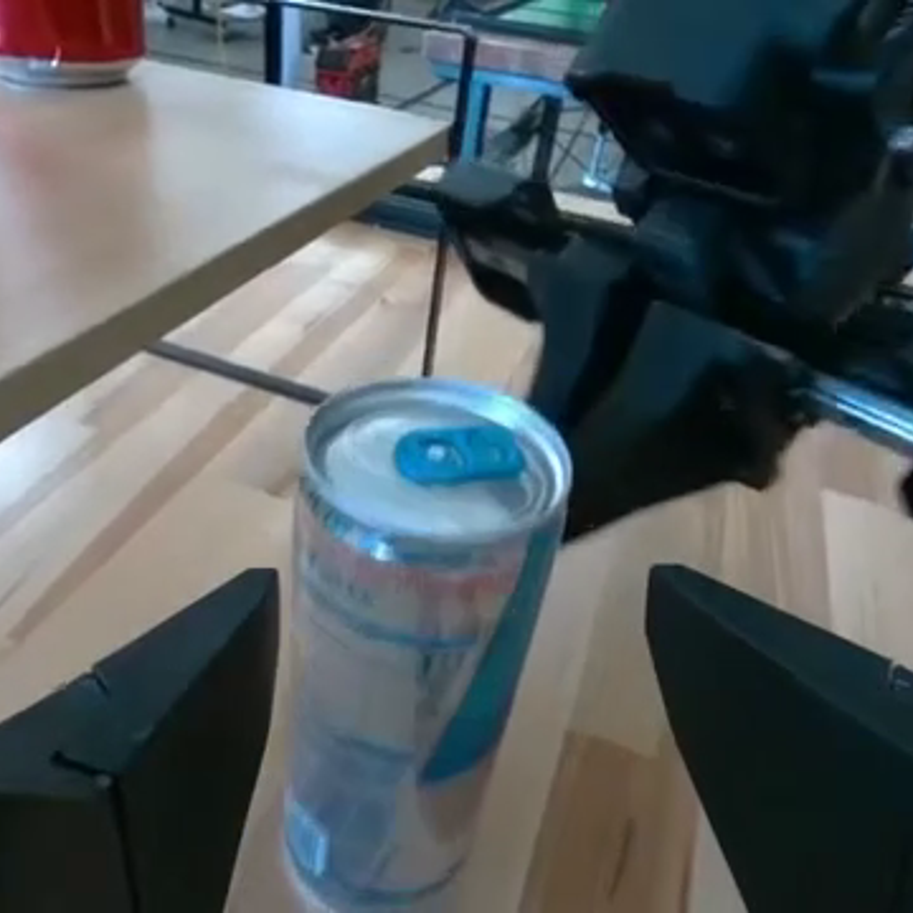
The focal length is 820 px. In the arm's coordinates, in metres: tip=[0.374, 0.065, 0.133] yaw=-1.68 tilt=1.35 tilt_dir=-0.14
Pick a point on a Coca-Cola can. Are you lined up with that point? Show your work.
Coca-Cola can: pixel (54, 41)
Where the gripper would land if lowered vertically: below the picture
Offset right in the picture ≈ -0.138 m
Offset up in the picture ≈ 0.248 m
Picture right, in the arm's axes = (cos(yaw), sin(yaw)) = (cos(-1.68), sin(-1.68)) = (-0.109, -0.994)
Picture up, in the arm's axes = (-sin(yaw), cos(yaw)) = (0.994, -0.109)
Move = offset right × picture right + offset up × picture up = -0.138 × (-0.109, -0.994) + 0.248 × (0.994, -0.109) = (0.262, 0.110) m
Goal = tip + move = (0.374, 0.065) + (0.262, 0.110) = (0.636, 0.175) m
Distance to move = √(0.262² + 0.110²) = 0.284 m
Lined up (within 0.02 m)? 0.284 ≥ 0.02, so no
